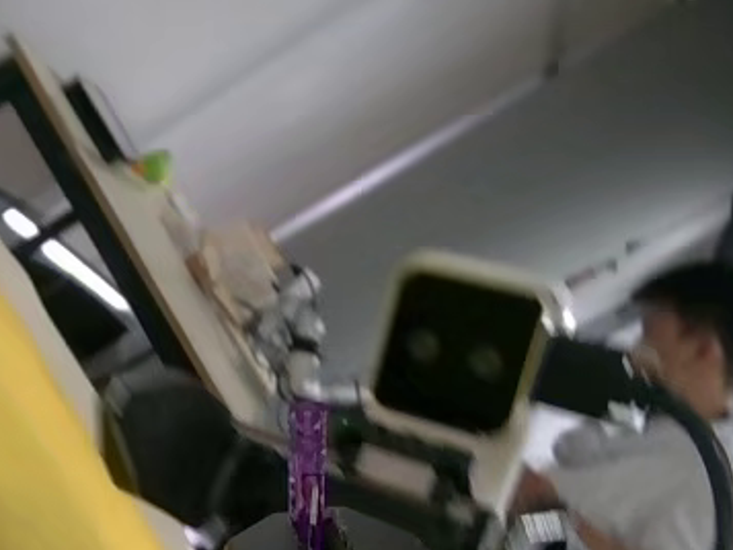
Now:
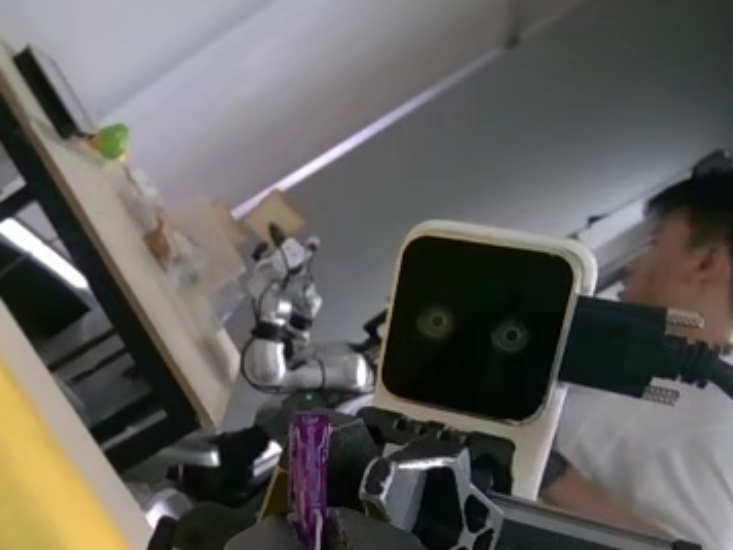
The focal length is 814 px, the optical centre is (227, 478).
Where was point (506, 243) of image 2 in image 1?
moved
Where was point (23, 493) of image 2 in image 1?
[70, 500]
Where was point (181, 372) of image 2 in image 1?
[219, 392]
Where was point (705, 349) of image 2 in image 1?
moved
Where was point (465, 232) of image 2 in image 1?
moved
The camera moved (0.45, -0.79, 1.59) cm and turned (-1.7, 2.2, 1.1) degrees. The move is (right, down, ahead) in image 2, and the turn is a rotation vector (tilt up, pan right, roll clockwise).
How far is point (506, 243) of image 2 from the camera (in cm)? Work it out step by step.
Same point in image 1: it moved, so can't triangulate
Estimated depth ~ 19.4 cm
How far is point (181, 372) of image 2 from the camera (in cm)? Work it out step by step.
Same point in image 1: (219, 392)
Lens distortion: small
Corrected for the turn = (219, 392) rotated by (1.7, -2.2, -1.1) degrees = (186, 368)
Shift in x = 186 - 181 = 5 px, too small to triangulate
Estimated depth ~ 127.8 cm
